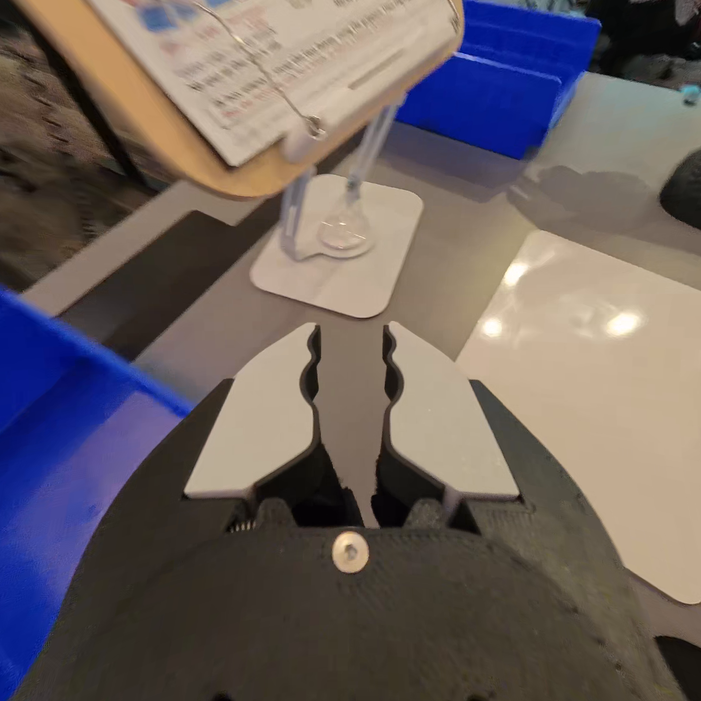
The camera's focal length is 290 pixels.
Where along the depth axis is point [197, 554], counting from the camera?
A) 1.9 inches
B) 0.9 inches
A)
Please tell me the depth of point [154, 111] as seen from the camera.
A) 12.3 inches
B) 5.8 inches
B)
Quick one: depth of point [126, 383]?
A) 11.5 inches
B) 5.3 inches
A)
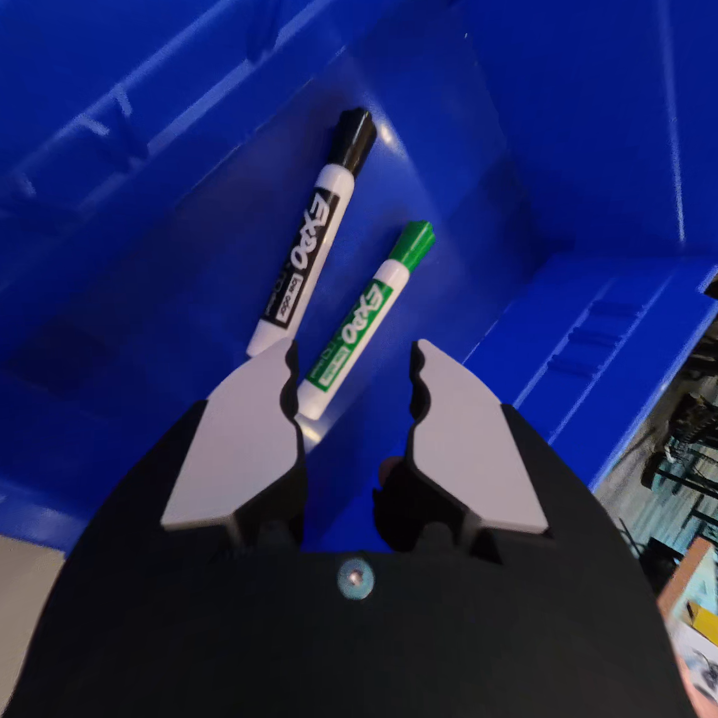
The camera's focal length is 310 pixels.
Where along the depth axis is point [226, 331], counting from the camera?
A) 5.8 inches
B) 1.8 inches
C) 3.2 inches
A)
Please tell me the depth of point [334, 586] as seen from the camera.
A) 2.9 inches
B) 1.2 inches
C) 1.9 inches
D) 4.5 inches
C)
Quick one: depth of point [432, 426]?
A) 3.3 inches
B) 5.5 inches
A)
